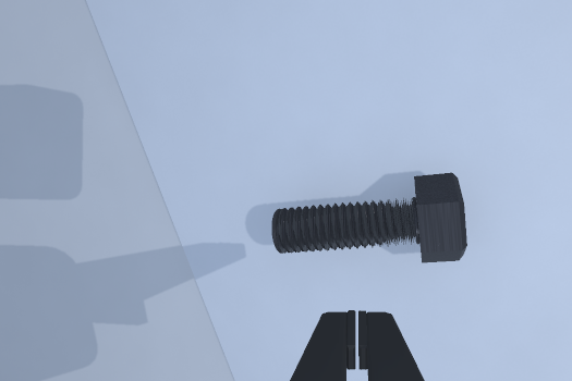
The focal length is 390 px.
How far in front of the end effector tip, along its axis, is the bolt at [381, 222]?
Roughly 6.0cm.

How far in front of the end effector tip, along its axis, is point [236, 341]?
Roughly 8.2cm.

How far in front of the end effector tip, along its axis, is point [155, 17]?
Roughly 10.6cm.

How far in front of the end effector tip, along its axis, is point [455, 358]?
Roughly 6.9cm.

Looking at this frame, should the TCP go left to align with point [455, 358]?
No.

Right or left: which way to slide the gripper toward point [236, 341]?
Left.

